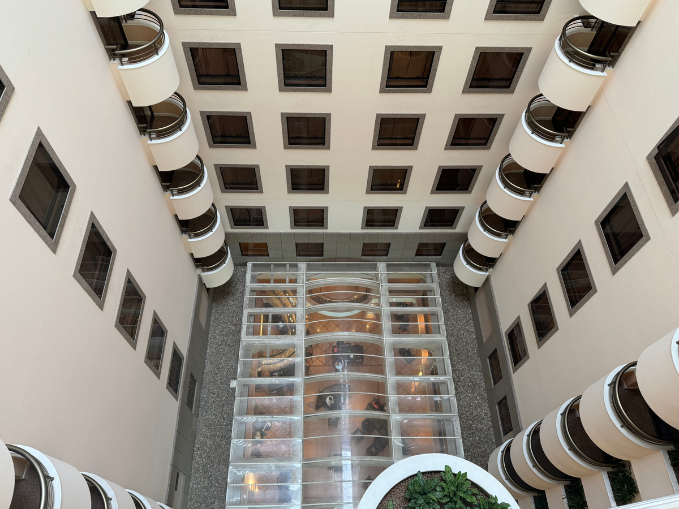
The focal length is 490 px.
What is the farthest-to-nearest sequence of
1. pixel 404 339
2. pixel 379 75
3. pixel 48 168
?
pixel 404 339
pixel 379 75
pixel 48 168

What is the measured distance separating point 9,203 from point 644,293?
36.4 ft

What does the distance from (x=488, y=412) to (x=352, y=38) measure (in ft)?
40.6

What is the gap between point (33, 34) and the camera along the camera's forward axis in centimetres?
773

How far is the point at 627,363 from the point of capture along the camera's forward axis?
868 centimetres

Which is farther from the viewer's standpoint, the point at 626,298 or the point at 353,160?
the point at 353,160

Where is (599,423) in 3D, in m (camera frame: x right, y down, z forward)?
(4.45, 2.89, 8.31)

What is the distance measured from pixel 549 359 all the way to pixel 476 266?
473cm

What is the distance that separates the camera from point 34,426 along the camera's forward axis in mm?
7559

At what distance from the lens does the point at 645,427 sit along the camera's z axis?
7684 millimetres

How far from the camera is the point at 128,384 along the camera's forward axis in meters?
10.9

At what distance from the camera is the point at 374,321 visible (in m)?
16.9

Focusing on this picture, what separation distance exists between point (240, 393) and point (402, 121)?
9860 mm

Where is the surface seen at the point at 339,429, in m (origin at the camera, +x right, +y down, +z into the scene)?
(-0.01, 5.29, 14.69)

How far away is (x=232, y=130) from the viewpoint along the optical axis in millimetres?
14469

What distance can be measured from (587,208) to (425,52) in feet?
19.0

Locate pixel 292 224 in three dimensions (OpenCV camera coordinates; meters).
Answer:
(-1.66, -1.07, 17.23)

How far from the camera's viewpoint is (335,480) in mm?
13930

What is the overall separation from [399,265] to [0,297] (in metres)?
13.7

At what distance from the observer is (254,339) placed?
16.5 meters

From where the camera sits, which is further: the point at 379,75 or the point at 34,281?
the point at 379,75

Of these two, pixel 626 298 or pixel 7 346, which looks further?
pixel 626 298

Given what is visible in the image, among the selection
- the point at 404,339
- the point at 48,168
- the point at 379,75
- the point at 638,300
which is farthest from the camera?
the point at 404,339
